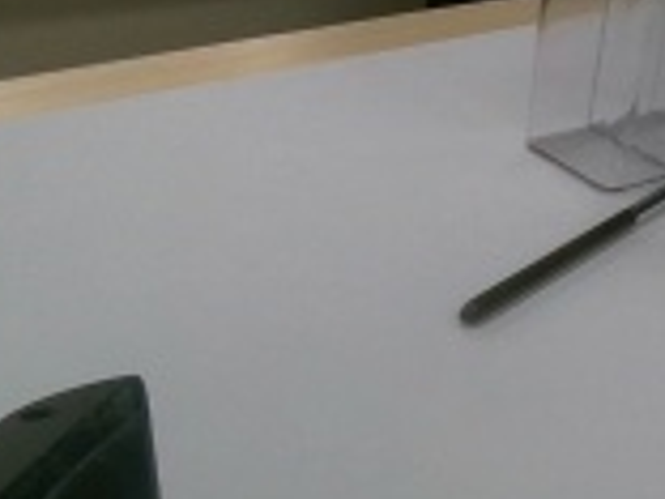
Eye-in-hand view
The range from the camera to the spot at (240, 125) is 433 mm.
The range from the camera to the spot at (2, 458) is 78 mm.
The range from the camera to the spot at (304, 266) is 331 mm.
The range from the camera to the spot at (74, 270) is 327 mm.
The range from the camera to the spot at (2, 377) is 278 mm.
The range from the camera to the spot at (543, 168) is 403 mm.
